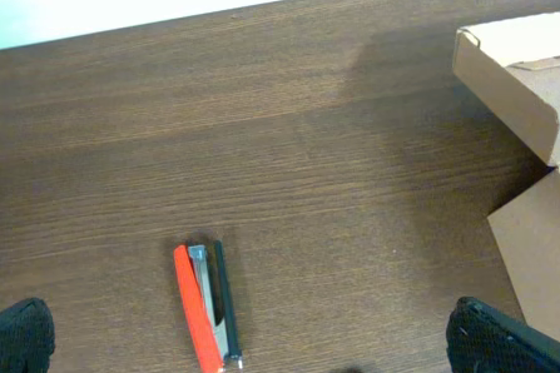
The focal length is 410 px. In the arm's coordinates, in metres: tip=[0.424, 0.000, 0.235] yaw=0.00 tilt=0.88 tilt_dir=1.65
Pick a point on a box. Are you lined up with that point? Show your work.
Box: pixel (558, 66)
Spot straight below the gripper: (282, 345)
Error right in the picture ≈ 0.241 m
Error up in the picture ≈ 0.218 m
Picture right, in the arm's axes = (cos(yaw), sin(yaw)) = (cos(0.00), sin(0.00)) = (1.000, 0.000)
Picture up, in the arm's axes = (-sin(yaw), cos(yaw)) = (0.000, 1.000)
Move = error right × picture right + error up × picture up = 0.241 × (1.000, 0.000) + 0.218 × (0.000, 1.000) = (0.241, 0.218) m
Target = tip + move = (0.424, 0.000) + (0.241, 0.218) = (0.665, 0.218) m
Distance to move = √(0.241² + 0.218²) = 0.325 m
Lined up (within 0.02 m)? 0.325 ≥ 0.02, so no
